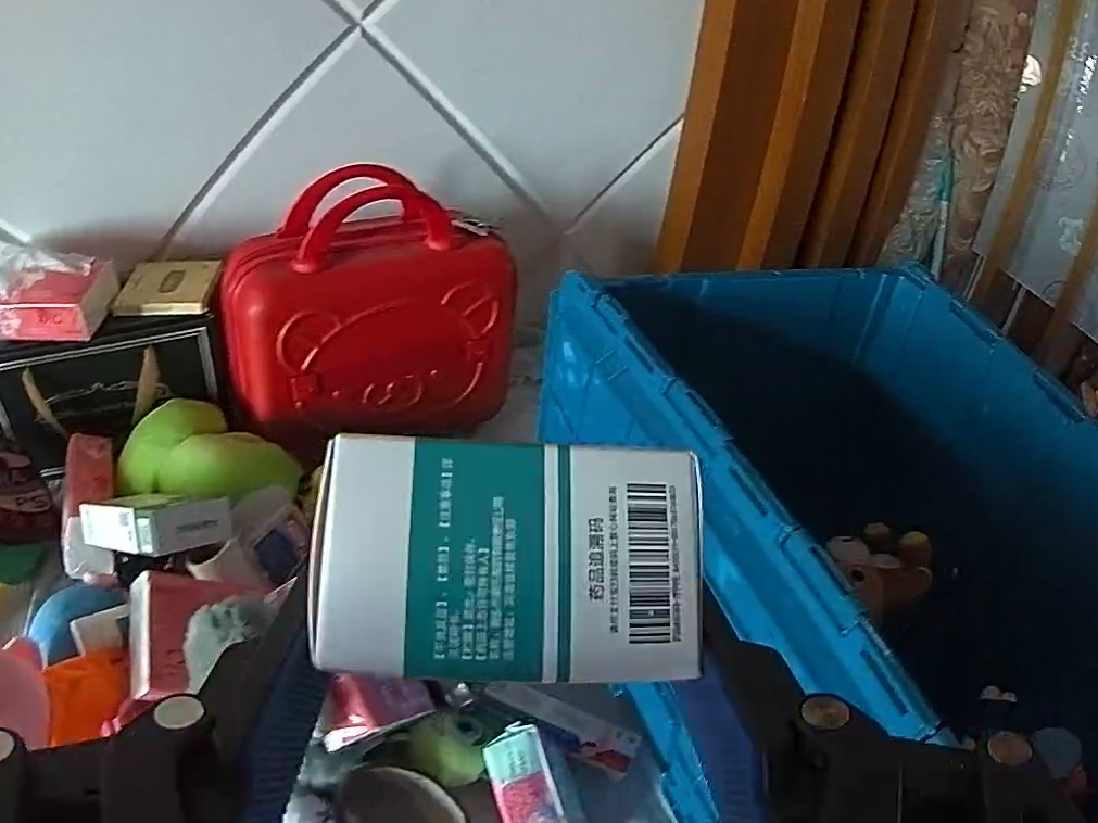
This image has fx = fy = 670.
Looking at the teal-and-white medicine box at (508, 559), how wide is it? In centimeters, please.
About 3.5 cm across.
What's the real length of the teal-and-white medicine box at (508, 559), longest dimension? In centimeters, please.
Roughly 5.9 cm at its longest.
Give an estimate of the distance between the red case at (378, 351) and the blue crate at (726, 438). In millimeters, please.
The distance is about 400 mm.
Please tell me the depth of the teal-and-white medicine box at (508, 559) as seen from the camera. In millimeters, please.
The depth is 95 mm.
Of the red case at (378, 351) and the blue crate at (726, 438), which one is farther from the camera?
The red case lies farther out.
